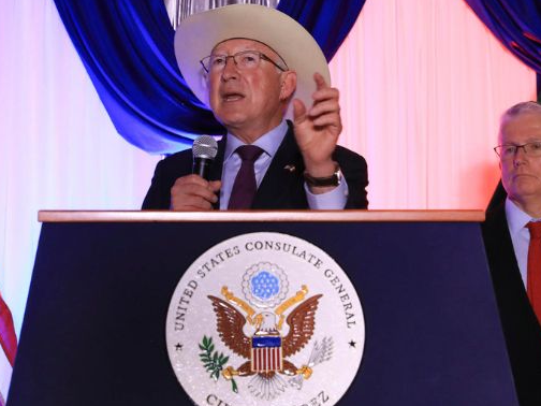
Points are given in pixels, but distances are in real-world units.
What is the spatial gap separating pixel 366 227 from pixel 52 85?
9.75 feet

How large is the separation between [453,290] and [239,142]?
1227 millimetres

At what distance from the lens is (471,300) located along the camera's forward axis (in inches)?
38.4

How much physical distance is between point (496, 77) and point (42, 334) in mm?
3315

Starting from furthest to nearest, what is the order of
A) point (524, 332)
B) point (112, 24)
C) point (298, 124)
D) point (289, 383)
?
point (112, 24) → point (524, 332) → point (298, 124) → point (289, 383)

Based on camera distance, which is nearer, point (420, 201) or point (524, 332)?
point (524, 332)

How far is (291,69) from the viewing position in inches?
89.9

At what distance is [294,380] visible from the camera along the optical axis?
93cm

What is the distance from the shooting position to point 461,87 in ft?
12.6

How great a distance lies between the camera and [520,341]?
7.16 feet

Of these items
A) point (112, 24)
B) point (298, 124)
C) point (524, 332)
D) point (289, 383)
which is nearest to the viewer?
point (289, 383)

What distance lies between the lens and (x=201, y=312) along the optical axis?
95 centimetres

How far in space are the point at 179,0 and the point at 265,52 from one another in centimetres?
169

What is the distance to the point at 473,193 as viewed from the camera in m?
3.73

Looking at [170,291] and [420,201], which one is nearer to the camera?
[170,291]

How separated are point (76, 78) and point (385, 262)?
9.83 ft

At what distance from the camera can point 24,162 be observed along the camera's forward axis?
11.9 feet

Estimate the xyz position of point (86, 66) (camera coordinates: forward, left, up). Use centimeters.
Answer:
(359, 84, 63)

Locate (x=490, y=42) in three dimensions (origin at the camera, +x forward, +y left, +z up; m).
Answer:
(3.89, -1.11, 0.81)

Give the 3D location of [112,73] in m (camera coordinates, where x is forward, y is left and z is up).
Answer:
(3.53, 0.71, 0.58)

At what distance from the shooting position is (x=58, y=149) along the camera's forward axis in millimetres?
3667

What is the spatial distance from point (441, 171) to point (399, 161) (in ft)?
0.69

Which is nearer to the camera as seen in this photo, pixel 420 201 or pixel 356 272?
pixel 356 272
